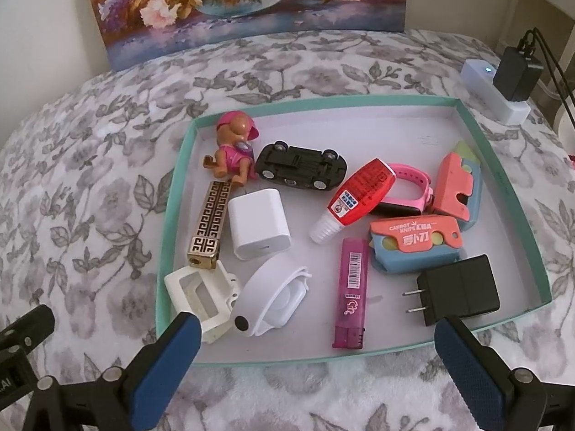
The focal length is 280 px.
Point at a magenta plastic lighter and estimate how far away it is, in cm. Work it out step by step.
Location: (352, 294)
Opposite edges: (338, 292), (366, 295)
Size in the image = sqrt((366 - 338)^2 + (295 - 292)^2) = 28 px
Real size: about 1.9 cm
Depth = focal length * real size / size in the image = 280 * 1.9 / 28 = 19.0 cm
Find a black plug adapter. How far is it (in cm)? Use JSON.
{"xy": [461, 289], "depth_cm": 16.6}
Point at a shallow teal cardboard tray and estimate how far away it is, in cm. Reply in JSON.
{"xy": [516, 203], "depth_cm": 19.6}
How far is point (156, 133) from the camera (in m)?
0.29
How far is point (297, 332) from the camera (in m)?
0.19
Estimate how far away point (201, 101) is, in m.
0.31
